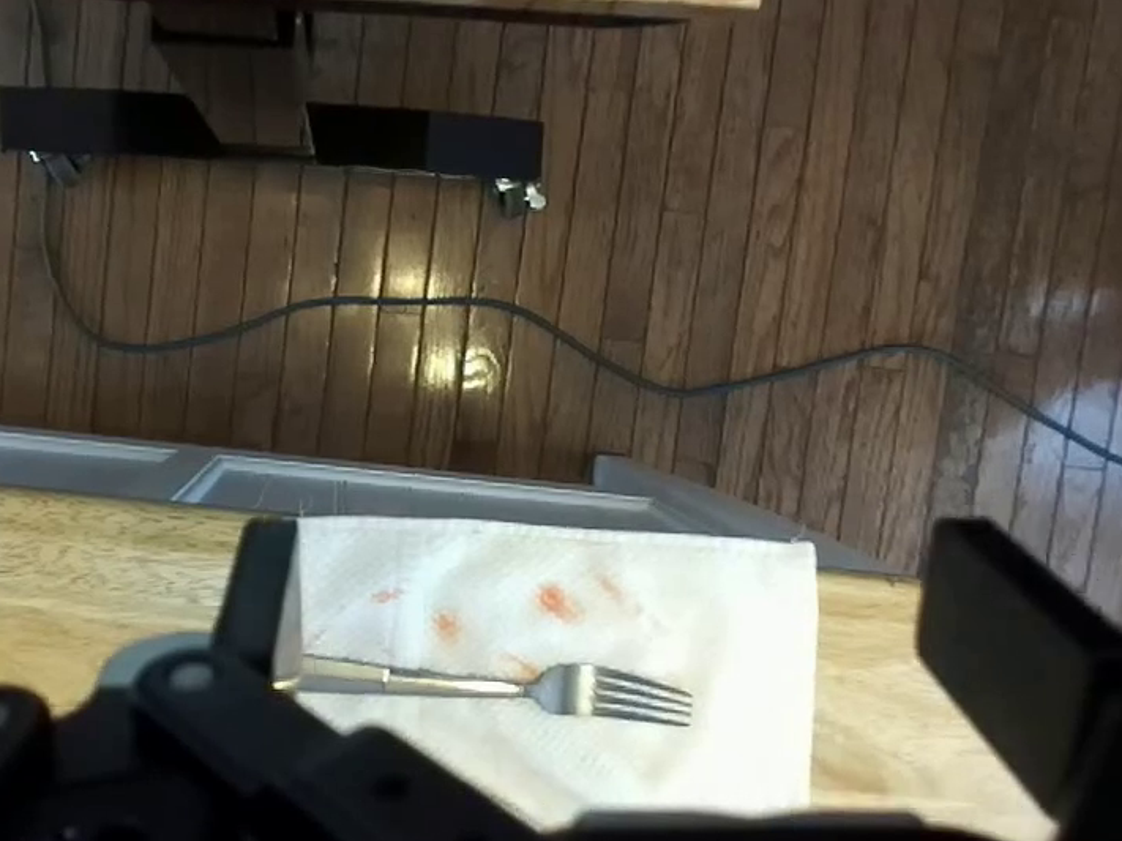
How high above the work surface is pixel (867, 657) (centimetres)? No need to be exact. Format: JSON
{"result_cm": 0}
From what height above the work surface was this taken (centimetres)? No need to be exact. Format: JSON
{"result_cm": 56}
